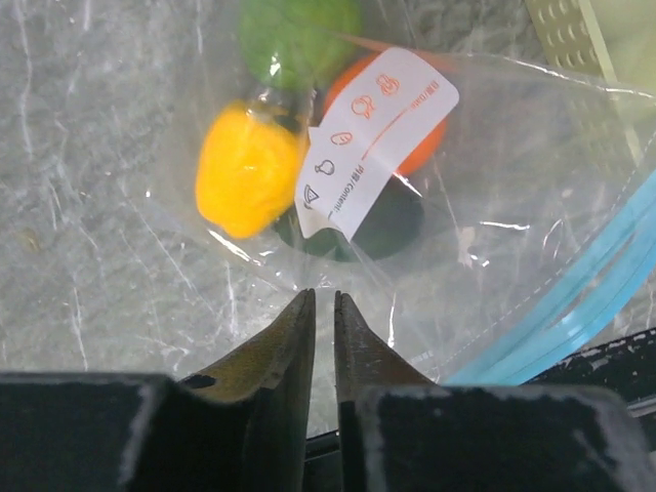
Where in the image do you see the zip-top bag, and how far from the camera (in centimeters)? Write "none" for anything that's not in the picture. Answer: (524, 174), 32.3 centimetres
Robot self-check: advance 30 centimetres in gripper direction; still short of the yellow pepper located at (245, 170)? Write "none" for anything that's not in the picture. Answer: no
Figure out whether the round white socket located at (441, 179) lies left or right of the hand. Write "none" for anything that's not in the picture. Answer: none
